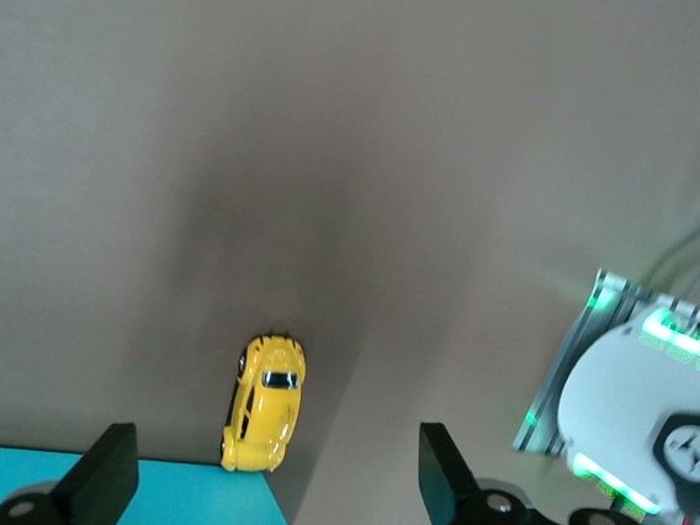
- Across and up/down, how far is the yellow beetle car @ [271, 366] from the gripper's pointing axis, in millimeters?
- Move the gripper 16 mm to the left and 32 mm down.
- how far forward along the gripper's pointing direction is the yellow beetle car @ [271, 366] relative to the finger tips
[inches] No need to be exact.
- Approx. 7 in.
